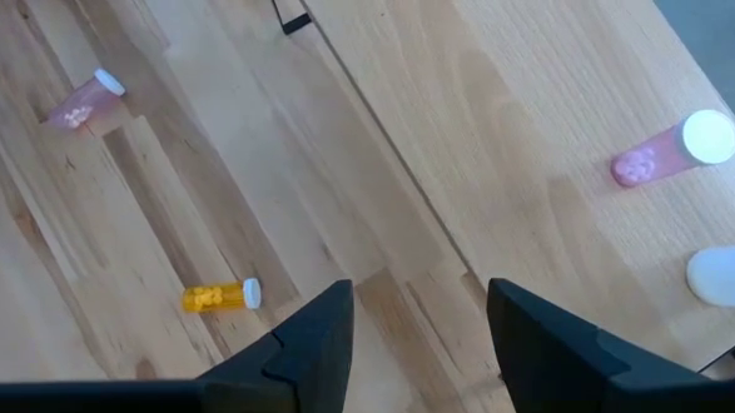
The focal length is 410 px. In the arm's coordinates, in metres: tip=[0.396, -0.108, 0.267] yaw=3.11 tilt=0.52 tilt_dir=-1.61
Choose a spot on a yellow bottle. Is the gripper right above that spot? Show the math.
Yellow bottle: pixel (228, 295)
Where the gripper would land: (399, 293)
Offset right in the picture ≈ -0.153 m
Offset up in the picture ≈ -0.003 m
Picture right, in the arm's axes = (cos(yaw), sin(yaw)) = (cos(3.11), sin(3.11)) = (-1.000, 0.032)
Picture up, in the arm's axes = (-sin(yaw), cos(yaw)) = (-0.032, -1.000)
Move = offset right × picture right + offset up × picture up = -0.153 × (-1.000, 0.032) + (-0.003) × (-0.032, -1.000) = (0.153, -0.002) m
Goal = tip + move = (0.396, -0.108) + (0.153, -0.002) = (0.549, -0.110) m
Distance to move = √(0.153² + (-0.002)²) = 0.153 m
Lined up (within 0.02 m)? 0.153 ≥ 0.02, so no
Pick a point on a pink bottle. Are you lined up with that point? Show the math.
Pink bottle: pixel (699, 143)
Where the gripper would land: (399, 293)
Offset right in the picture ≈ 0.132 m
Offset up in the picture ≈ 0.068 m
Picture right, in the arm's axes = (cos(yaw), sin(yaw)) = (cos(3.11), sin(3.11)) = (-1.000, 0.032)
Picture up, in the arm's axes = (-sin(yaw), cos(yaw)) = (-0.032, -1.000)
Move = offset right × picture right + offset up × picture up = 0.132 × (-1.000, 0.032) + 0.068 × (-0.032, -1.000) = (-0.134, -0.064) m
Goal = tip + move = (0.396, -0.108) + (-0.134, -0.064) = (0.262, -0.172) m
Distance to move = √((-0.134)² + (-0.064)²) = 0.148 m
Lined up (within 0.02 m)? 0.148 ≥ 0.02, so no
